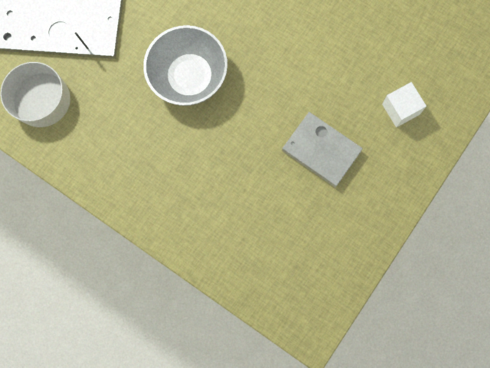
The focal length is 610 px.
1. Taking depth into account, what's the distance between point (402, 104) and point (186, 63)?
33.2 cm.
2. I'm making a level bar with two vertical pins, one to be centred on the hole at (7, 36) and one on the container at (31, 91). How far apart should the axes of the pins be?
11.2 cm.
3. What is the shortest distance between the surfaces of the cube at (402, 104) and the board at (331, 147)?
6.5 cm.
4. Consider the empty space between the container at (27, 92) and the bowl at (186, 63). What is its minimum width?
12.2 cm.
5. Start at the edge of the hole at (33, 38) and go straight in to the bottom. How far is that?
0.6 cm.
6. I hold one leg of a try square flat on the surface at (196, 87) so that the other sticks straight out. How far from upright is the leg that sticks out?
3 degrees.
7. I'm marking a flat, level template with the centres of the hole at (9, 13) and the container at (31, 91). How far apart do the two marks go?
14.6 cm.
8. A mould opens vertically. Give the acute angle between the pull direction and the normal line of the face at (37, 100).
0 degrees.
